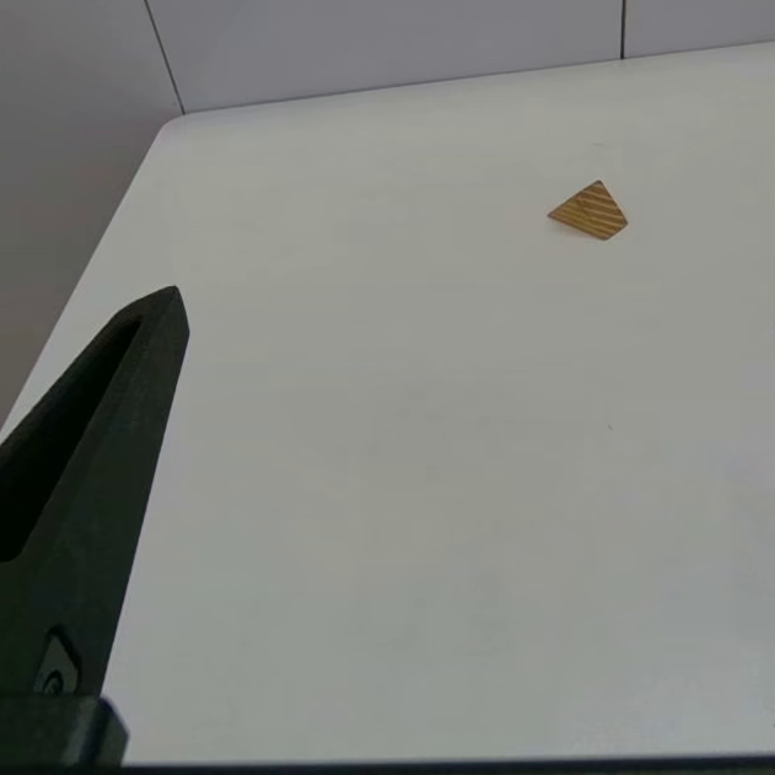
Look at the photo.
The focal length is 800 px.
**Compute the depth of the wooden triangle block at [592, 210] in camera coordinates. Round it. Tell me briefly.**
Close to 52 cm.

